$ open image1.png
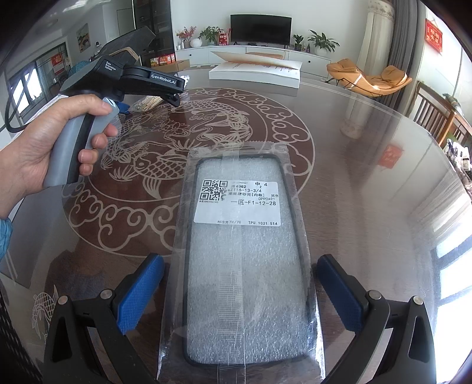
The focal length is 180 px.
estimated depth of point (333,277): 8.4 cm.
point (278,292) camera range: 9.0 cm.
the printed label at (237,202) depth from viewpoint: 12.7 cm.
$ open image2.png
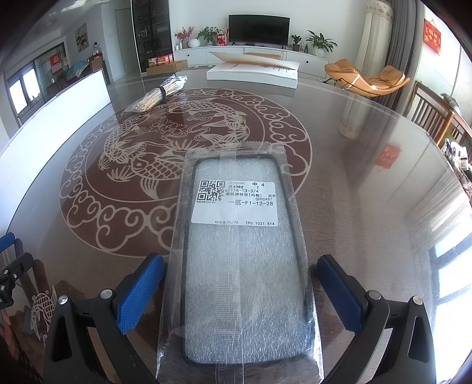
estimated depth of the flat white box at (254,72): 31.6 cm.
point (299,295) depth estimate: 8.9 cm.
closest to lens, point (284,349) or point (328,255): Point (284,349).
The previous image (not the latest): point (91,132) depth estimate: 12.9 cm.
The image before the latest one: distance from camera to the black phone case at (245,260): 10.2 cm.
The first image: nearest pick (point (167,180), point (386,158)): Point (167,180).
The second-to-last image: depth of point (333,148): 18.9 cm.
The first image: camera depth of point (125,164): 17.5 cm.
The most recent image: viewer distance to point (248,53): 188.2 cm.
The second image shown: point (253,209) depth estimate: 12.7 cm.
